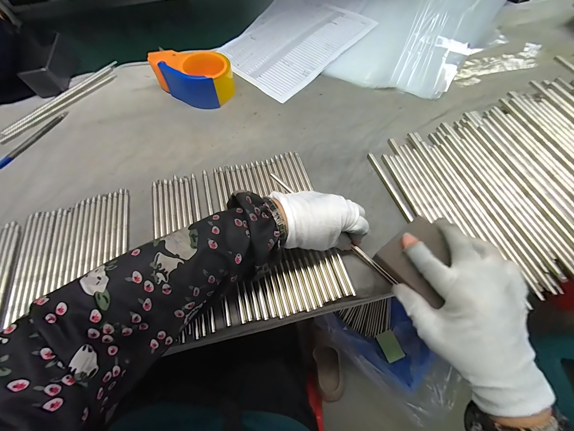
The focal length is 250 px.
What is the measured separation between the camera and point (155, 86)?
1.564 ft

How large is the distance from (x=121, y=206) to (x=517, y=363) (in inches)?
18.76

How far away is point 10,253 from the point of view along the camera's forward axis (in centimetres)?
34.4

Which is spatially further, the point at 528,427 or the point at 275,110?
the point at 275,110

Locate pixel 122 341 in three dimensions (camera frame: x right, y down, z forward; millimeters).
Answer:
(-126, 97, 188)

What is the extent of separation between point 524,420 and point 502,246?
190 mm

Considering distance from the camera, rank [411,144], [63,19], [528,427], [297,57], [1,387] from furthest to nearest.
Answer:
[63,19] > [297,57] > [411,144] > [528,427] > [1,387]

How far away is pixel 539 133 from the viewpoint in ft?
1.142

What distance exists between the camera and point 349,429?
926 millimetres

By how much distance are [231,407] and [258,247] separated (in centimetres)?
32.2

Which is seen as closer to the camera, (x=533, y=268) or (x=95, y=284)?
(x=95, y=284)

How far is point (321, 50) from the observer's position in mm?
491

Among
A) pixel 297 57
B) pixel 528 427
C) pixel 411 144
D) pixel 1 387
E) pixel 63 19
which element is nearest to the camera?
pixel 1 387

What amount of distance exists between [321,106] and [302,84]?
0.071m

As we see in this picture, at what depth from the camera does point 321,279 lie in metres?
0.297

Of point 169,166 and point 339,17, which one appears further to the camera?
point 339,17

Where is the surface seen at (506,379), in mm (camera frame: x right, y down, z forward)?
(167, 125, 187)

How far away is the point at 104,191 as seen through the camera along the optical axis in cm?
37.9

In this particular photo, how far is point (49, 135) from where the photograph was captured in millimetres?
441

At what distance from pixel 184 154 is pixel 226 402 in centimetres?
40.5

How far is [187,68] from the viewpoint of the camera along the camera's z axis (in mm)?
420

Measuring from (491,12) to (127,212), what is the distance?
0.785m

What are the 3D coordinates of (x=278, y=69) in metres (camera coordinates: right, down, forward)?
(-0.017, -0.289, 0.486)
